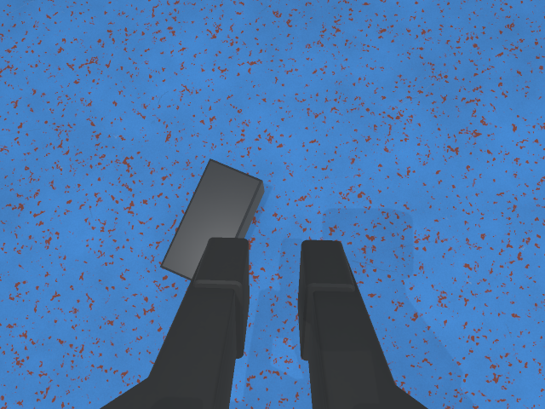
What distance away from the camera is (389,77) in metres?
0.232

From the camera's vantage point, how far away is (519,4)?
0.239 meters

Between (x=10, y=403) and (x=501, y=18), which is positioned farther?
(x=501, y=18)

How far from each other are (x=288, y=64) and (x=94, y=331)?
0.198 meters

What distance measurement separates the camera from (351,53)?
235mm

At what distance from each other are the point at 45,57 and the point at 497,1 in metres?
0.293

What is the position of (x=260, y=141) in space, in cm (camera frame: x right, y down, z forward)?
(-0.8, -3.9, 22.7)

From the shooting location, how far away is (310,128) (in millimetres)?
228

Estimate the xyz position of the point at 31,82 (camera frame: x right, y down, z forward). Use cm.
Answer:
(-15.2, -7.7, 23.4)

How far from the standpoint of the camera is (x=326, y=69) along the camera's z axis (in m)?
0.233

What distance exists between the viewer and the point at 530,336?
0.209 meters

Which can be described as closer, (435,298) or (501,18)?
(435,298)

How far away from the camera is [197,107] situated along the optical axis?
23.1 centimetres

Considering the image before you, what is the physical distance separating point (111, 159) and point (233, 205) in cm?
9.3

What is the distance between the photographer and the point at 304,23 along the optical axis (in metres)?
0.238

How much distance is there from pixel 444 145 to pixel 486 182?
3.3 cm

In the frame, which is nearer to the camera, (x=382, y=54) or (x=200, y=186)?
(x=200, y=186)

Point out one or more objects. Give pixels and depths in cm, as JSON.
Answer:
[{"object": "block", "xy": [213, 215], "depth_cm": 18.6}]
